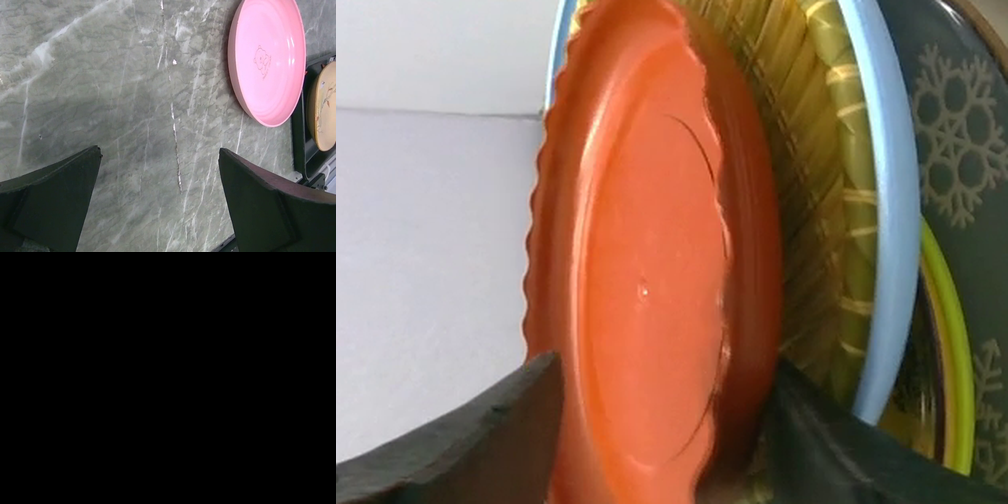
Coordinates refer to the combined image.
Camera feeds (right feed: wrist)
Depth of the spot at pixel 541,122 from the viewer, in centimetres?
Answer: Approx. 77.1 cm.
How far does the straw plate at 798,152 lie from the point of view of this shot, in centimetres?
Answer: Approx. 12.7 cm.
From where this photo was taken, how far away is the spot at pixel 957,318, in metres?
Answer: Approx. 0.136 m.
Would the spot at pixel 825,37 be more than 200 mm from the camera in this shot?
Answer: No.
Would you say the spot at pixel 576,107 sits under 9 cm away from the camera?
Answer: No.
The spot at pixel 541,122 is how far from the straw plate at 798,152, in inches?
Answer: Approx. 26.9 in.
